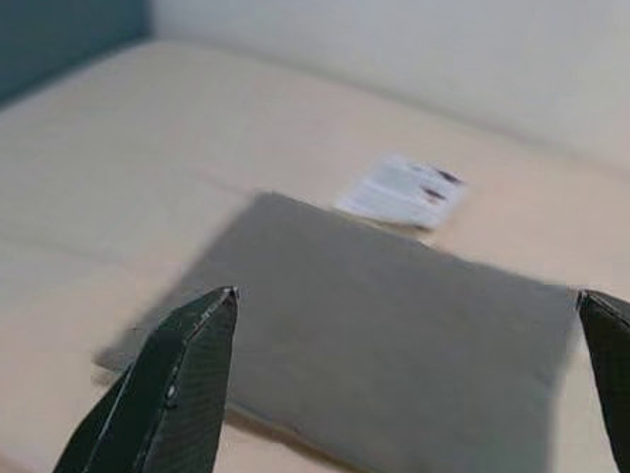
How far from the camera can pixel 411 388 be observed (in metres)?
0.474

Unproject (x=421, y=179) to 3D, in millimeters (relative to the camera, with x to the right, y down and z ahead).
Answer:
(161, -87, 866)

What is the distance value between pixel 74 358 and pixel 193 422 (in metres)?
0.565

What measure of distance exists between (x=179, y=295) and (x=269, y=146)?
41.4cm

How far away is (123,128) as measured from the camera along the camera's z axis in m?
0.925

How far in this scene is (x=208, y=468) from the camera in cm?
9.3

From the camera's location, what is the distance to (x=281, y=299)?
1.727 feet

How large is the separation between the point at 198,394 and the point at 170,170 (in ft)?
2.603

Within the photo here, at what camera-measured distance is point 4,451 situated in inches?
21.23

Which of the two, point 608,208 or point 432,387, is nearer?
point 432,387

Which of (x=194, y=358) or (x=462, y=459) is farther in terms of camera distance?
(x=462, y=459)

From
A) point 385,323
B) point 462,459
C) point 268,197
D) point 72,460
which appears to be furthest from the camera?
point 268,197

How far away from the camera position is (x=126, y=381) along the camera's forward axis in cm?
8.4

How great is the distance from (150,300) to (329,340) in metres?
0.254

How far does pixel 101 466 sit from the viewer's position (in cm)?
7.1

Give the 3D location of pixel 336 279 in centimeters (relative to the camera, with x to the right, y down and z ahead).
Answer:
(2.1, 4.0, 54.0)

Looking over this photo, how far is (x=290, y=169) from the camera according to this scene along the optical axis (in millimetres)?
875

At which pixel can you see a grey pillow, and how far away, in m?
(363,340), 0.498 m
